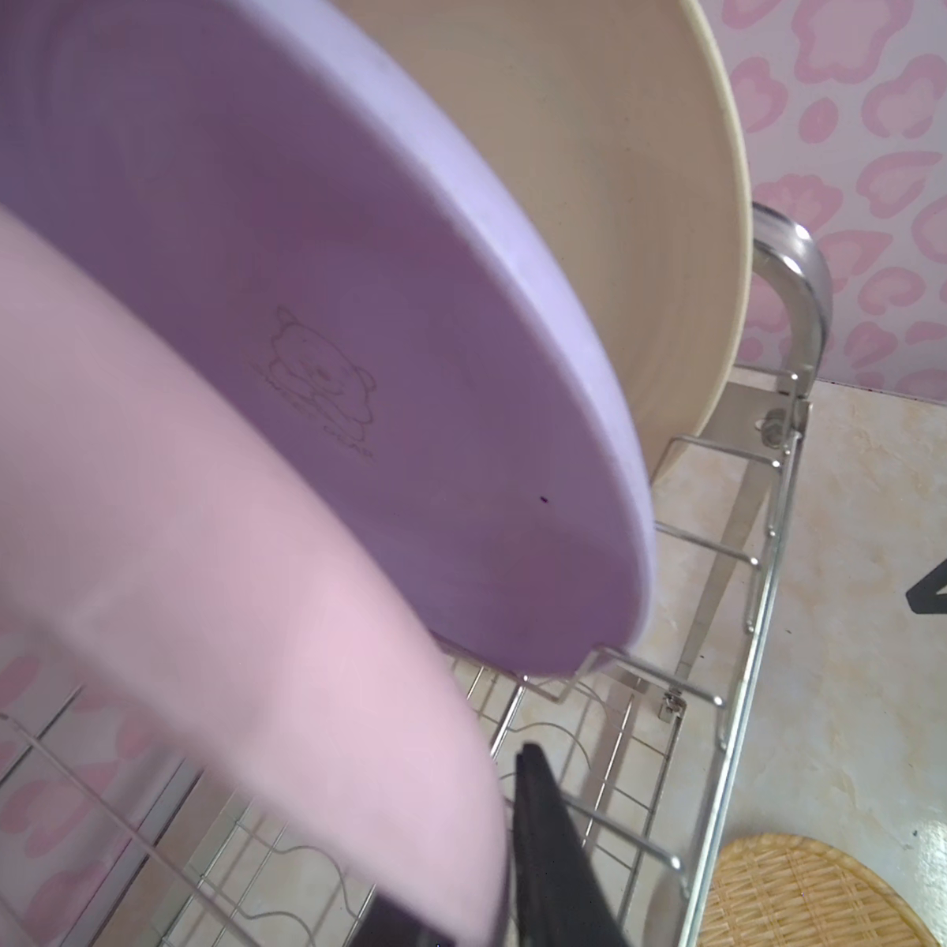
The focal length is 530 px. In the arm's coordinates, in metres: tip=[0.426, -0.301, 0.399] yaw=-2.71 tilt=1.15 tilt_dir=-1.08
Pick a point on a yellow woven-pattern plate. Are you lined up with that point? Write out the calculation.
Yellow woven-pattern plate: pixel (791, 892)
Going straight down, the gripper lands at: (487, 772)
Gap right in the image ≈ 0.163 m
Gap up in the image ≈ -0.002 m
Image right, in the arm's axes = (cos(yaw), sin(yaw)) = (cos(-2.71), sin(-2.71)) = (-0.908, -0.418)
Image up, in the arm's axes = (-sin(yaw), cos(yaw)) = (0.418, -0.908)
Move = gap right × image right + gap up × image up = 0.163 × (-0.908, -0.418) + (-0.002) × (0.418, -0.908) = (-0.149, -0.066) m
Goal = tip + move = (0.426, -0.301) + (-0.149, -0.066) = (0.277, -0.367) m
Distance to move = √((-0.149)² + (-0.066)²) = 0.163 m
Lined up (within 0.02 m)? 0.163 ≥ 0.02, so no
